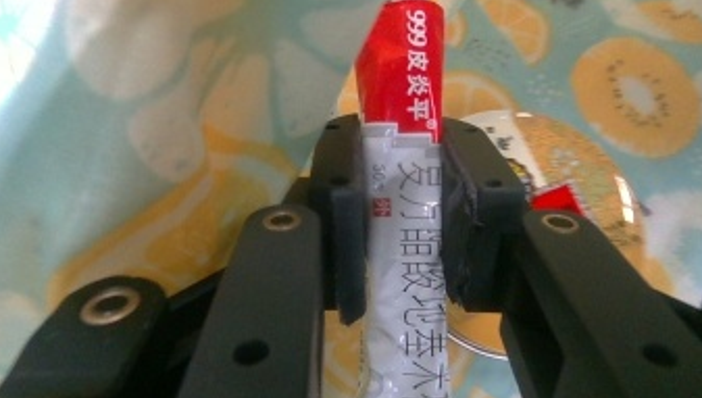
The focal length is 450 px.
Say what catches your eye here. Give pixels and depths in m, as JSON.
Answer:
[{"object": "red-and-white ointment tube", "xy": [398, 73], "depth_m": 0.088}, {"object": "red label", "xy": [555, 192], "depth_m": 0.125}]

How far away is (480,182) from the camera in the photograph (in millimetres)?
81

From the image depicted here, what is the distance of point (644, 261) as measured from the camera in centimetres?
14.1

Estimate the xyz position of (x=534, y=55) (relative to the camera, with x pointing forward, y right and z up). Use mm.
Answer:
(165, 68, 53)

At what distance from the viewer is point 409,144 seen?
0.088 m

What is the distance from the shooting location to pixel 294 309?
0.061 m

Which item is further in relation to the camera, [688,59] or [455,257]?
[688,59]

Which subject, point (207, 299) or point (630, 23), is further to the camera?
point (630, 23)

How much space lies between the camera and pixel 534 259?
2.87 inches

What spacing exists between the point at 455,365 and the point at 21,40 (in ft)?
0.579

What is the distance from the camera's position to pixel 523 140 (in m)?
0.129

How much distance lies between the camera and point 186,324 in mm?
73

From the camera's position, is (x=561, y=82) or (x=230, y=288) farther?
(x=561, y=82)

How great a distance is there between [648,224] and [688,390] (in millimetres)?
118

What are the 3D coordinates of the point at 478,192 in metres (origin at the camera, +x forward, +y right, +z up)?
(0.079, 0.023, 0.001)

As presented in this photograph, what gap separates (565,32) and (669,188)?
2.69 inches

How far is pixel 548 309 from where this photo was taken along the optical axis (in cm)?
6.8

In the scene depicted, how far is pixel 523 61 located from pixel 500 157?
0.295ft
